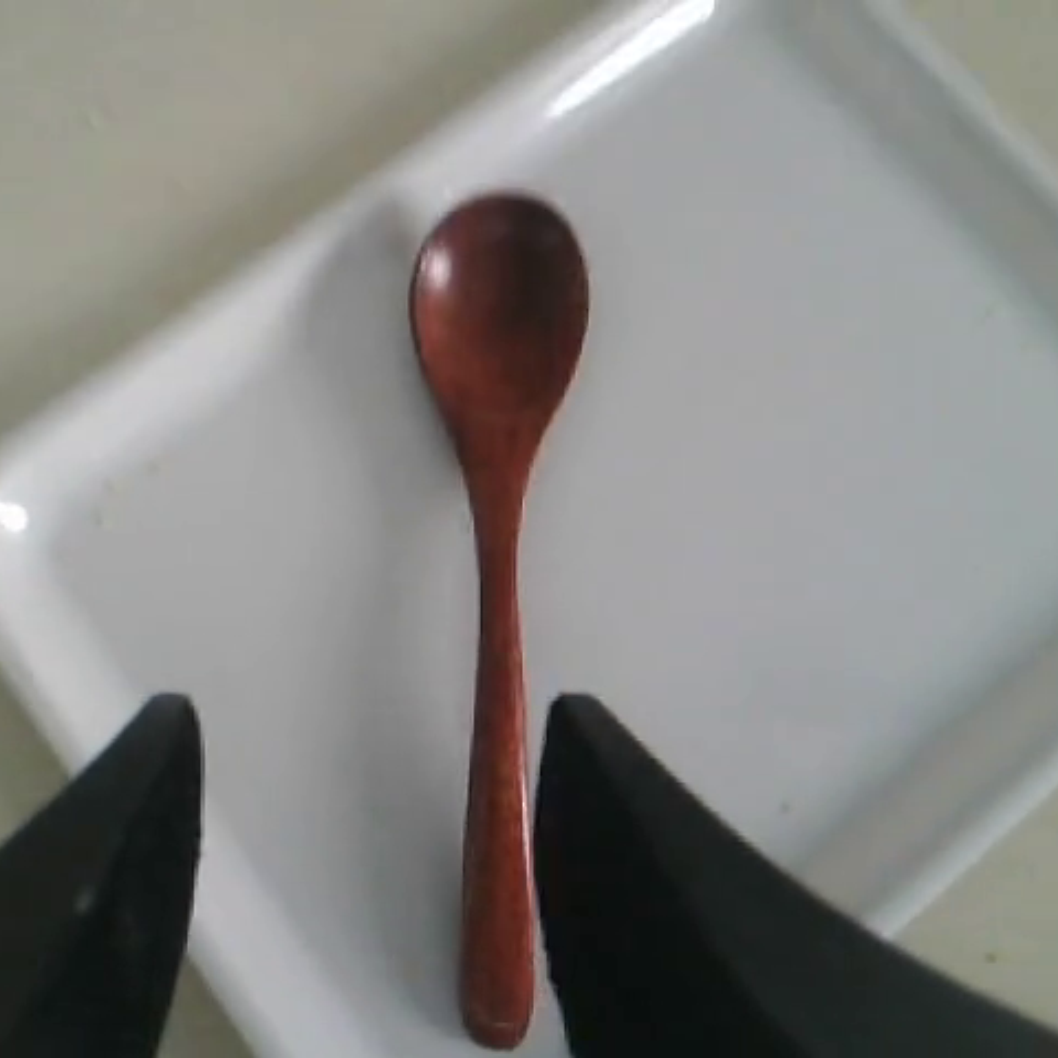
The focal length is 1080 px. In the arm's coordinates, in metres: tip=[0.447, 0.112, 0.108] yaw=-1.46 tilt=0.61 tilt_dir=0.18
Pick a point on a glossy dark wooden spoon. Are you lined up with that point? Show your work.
Glossy dark wooden spoon: at (501, 270)
Where the gripper would land if it went straight down: (392, 764)
Error right in the picture ≈ 0.023 m
Error up in the picture ≈ 0.107 m
Picture right, in the arm's axes = (cos(yaw), sin(yaw)) = (cos(-1.46), sin(-1.46)) = (0.111, -0.994)
Picture up, in the arm's axes = (-sin(yaw), cos(yaw)) = (0.994, 0.111)
Move = error right · picture right + error up · picture up = 0.023 · (0.111, -0.994) + 0.107 · (0.994, 0.111) = (0.109, -0.011) m
New position = tip + move = (0.447, 0.112) + (0.109, -0.011) = (0.556, 0.101) m
Distance to move = √(0.109² + (-0.011)²) = 0.110 m
Lined up (within 0.02 m)? 0.110 ≥ 0.02, so no
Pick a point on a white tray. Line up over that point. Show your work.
White tray: at (810, 530)
Where the gripper would land if it went straight down: (392, 764)
Error right in the picture ≈ 0.094 m
Error up in the picture ≈ 0.053 m
Picture right, in the arm's axes = (cos(yaw), sin(yaw)) = (cos(-1.46), sin(-1.46)) = (0.111, -0.994)
Picture up, in the arm's axes = (-sin(yaw), cos(yaw)) = (0.994, 0.111)
Move = error right · picture right + error up · picture up = 0.094 · (0.111, -0.994) + 0.053 · (0.994, 0.111) = (0.063, -0.088) m
New position = tip + move = (0.447, 0.112) + (0.063, -0.088) = (0.510, 0.024) m
Distance to move = √(0.063² + (-0.088)²) = 0.108 m
Lined up already (within 0.02 m)? 0.108 ≥ 0.02, so no
